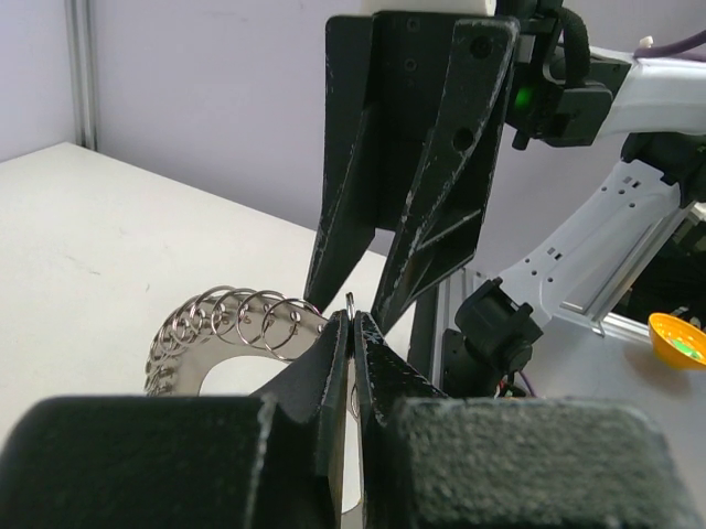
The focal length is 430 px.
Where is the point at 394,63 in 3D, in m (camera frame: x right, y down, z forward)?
(0.017, -0.090, 0.186)

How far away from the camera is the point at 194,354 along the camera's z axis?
0.613 ft

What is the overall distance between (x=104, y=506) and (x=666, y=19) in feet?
2.54

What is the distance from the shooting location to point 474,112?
0.16 metres

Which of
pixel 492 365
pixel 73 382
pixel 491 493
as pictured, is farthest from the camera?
pixel 492 365

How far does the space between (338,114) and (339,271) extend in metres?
0.07

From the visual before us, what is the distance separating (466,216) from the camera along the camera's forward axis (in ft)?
0.64

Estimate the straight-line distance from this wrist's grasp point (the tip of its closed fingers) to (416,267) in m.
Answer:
0.04

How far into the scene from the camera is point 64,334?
18.00 inches

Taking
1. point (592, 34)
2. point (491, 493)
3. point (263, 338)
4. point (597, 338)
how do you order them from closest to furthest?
point (491, 493) < point (263, 338) < point (592, 34) < point (597, 338)

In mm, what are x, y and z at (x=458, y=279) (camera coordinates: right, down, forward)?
(186, 15, 784)

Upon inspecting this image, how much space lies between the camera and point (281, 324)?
0.16m

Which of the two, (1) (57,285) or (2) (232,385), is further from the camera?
(1) (57,285)

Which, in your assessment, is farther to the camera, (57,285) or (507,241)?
(507,241)

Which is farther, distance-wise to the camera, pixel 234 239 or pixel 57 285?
pixel 234 239

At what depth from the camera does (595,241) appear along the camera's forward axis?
0.45 metres

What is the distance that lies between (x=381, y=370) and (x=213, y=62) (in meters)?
0.77

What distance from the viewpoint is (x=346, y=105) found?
0.593 feet

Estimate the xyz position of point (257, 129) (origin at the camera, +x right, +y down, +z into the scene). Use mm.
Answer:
(-174, -252, 766)

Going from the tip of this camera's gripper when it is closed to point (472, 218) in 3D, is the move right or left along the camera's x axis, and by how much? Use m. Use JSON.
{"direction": "right", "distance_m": 0.056}

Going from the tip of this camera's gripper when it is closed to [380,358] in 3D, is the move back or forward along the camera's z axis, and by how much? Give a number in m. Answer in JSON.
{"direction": "back", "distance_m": 0.049}

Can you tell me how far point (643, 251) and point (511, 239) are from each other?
209 mm

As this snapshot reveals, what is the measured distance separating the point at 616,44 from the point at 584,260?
35.5 centimetres

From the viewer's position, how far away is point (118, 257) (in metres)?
0.58

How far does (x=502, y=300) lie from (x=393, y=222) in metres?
0.30

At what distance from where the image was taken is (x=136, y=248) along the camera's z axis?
0.60 m

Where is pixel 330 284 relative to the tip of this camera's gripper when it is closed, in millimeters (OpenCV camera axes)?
(-8, -12, 20)
